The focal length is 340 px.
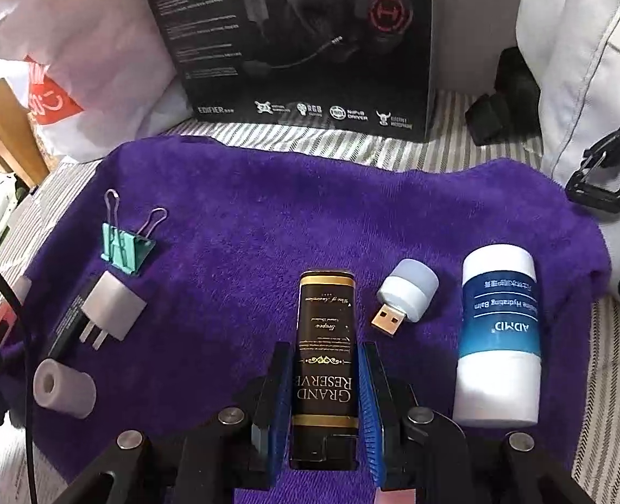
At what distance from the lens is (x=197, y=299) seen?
17.9 cm

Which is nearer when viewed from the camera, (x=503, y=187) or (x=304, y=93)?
(x=503, y=187)

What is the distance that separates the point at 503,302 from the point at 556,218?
0.056m

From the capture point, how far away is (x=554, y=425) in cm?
8.9

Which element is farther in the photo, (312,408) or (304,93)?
(304,93)

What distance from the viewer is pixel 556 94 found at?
0.376 feet

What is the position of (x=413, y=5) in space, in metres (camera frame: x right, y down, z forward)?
(0.056, -0.140, 0.144)

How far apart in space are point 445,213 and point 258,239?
0.106 metres

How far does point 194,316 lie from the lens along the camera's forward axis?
0.173m

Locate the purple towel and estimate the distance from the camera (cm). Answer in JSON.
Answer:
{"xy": [238, 234], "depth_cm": 19.9}

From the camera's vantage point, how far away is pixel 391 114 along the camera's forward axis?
216mm

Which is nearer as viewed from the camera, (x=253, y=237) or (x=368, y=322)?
(x=368, y=322)

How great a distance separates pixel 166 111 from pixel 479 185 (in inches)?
11.00

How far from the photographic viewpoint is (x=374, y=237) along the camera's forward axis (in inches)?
6.92

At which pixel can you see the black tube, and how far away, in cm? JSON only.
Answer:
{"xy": [326, 359], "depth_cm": 11.4}

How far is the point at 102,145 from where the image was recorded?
0.277m

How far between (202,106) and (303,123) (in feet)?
0.328

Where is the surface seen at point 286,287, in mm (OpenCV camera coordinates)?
(-12, 18, 173)

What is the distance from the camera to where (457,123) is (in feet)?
0.778
